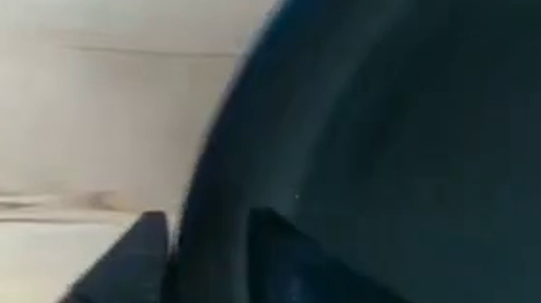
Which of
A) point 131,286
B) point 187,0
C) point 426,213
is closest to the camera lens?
point 131,286

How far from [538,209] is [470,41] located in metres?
0.038

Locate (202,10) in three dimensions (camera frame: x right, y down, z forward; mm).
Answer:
(-12, -25, 108)

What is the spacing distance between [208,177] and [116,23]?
0.033m

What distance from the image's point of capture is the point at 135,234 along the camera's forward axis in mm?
91

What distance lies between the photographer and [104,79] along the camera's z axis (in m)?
0.112

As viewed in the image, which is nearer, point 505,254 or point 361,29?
point 361,29

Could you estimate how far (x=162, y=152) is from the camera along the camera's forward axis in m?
0.122

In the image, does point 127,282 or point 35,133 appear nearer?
point 127,282

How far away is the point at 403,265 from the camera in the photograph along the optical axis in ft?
0.430

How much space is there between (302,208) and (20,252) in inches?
2.47

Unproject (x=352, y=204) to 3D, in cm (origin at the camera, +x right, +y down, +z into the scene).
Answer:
(1.5, 1.0, 12.4)

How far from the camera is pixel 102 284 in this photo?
0.073 m

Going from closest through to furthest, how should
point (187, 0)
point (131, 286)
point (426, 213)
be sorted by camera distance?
1. point (131, 286)
2. point (187, 0)
3. point (426, 213)

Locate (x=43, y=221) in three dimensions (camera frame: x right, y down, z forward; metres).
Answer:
(-0.049, 0.015, 0.128)

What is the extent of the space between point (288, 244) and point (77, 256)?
0.063 metres

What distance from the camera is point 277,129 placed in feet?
0.373

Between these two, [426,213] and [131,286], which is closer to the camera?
[131,286]

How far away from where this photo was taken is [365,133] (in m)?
0.117

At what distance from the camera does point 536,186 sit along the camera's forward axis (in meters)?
0.126

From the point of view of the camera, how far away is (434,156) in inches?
4.77

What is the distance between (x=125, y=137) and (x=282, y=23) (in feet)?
0.124
